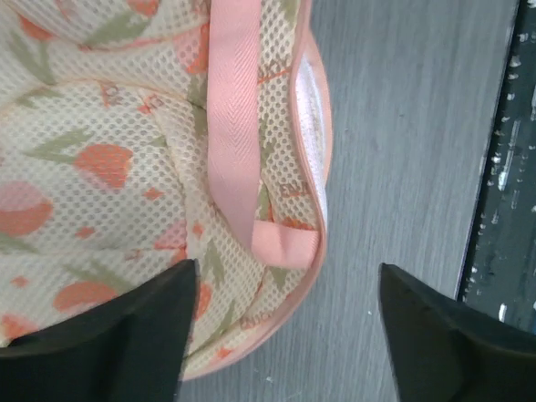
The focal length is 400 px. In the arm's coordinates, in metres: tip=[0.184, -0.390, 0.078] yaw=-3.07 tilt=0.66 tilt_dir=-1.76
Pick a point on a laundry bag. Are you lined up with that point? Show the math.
Laundry bag: pixel (120, 118)
Going straight down, the gripper lands at: (272, 241)
Gap right in the picture: about -0.061 m
Gap up in the picture: about 0.056 m
Picture right, in the arm's axes = (cos(yaw), sin(yaw)) = (cos(-3.07), sin(-3.07)) = (-0.997, -0.072)
Picture up, in the arm's axes = (-sin(yaw), cos(yaw)) = (0.072, -0.997)
Move = gap right * picture right + gap up * picture up = -0.061 * (-0.997, -0.072) + 0.056 * (0.072, -0.997) = (0.065, -0.051) m
Goal = tip + move = (0.184, -0.390) + (0.065, -0.051) = (0.249, -0.441) m
Length of the move = sqrt(0.065^2 + (-0.051)^2) = 0.083 m
Lined up (within 0.02 m)? 0.083 >= 0.02, so no
